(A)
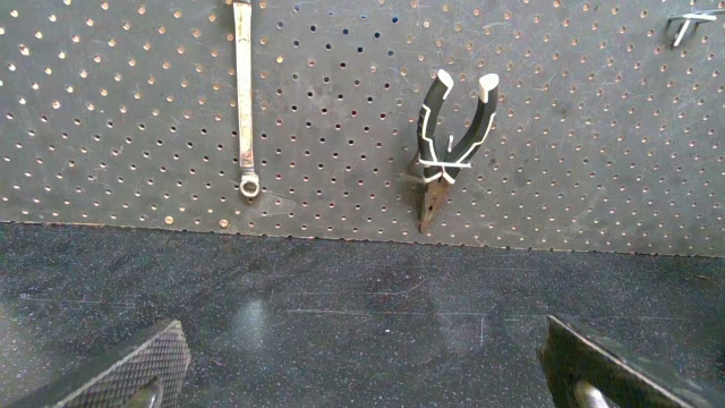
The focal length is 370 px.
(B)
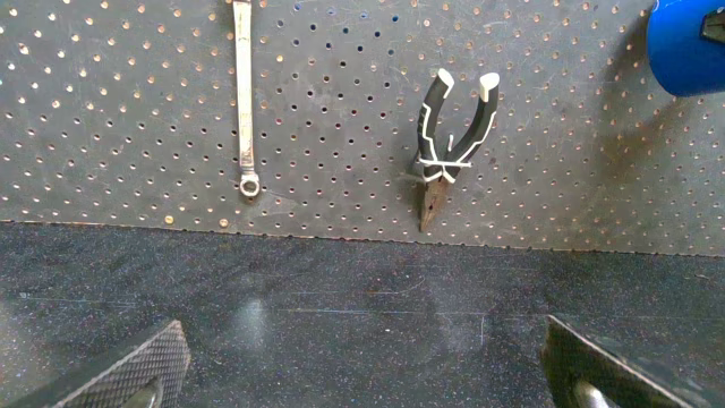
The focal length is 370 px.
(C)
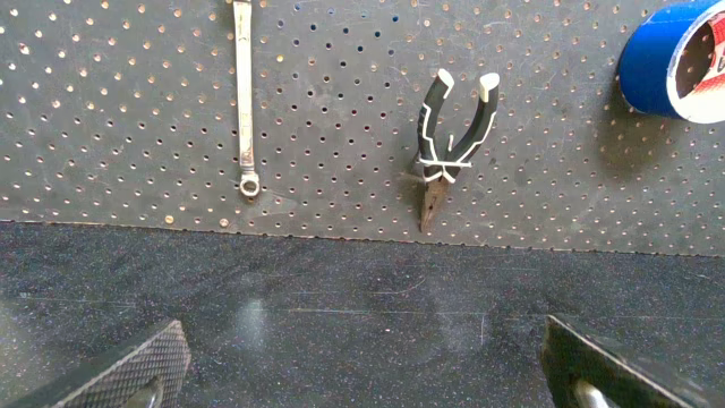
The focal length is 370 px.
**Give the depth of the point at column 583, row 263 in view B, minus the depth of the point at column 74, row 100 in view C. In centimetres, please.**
7.3 cm

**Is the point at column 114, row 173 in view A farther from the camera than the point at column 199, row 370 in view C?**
yes

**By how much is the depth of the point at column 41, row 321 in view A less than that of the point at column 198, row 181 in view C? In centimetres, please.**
9.0 cm

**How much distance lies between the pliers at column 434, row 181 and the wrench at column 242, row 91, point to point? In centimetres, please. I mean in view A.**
18.6 cm

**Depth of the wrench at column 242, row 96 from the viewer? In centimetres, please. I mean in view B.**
31.6 cm

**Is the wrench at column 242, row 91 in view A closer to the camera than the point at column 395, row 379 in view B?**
no

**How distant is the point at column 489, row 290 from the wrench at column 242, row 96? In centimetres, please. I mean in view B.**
28.0 cm

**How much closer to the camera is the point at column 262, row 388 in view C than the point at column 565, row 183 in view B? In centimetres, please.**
12.8 cm

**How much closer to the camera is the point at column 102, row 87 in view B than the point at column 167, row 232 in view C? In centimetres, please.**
5.5 cm

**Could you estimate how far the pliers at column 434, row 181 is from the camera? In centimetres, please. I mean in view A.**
33.5 cm

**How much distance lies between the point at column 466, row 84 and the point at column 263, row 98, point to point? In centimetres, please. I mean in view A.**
17.8 cm

